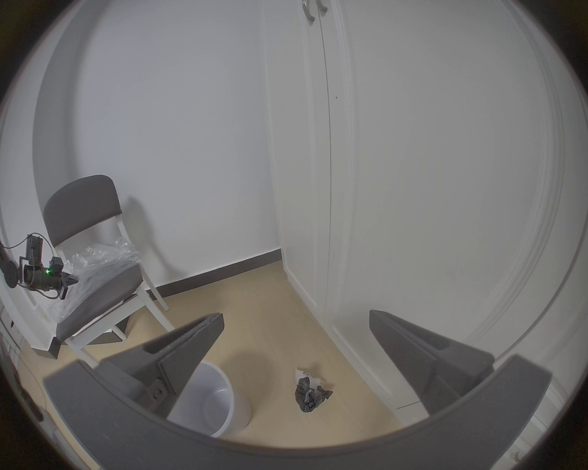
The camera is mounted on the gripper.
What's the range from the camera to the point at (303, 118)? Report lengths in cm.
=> 33.0 cm
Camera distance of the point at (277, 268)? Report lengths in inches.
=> 41.2 in
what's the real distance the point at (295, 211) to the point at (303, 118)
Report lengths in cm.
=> 28.8 cm
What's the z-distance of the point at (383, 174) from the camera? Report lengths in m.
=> 0.209 m
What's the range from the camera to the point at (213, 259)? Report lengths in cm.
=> 88.3 cm
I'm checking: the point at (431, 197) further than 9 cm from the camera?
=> Yes
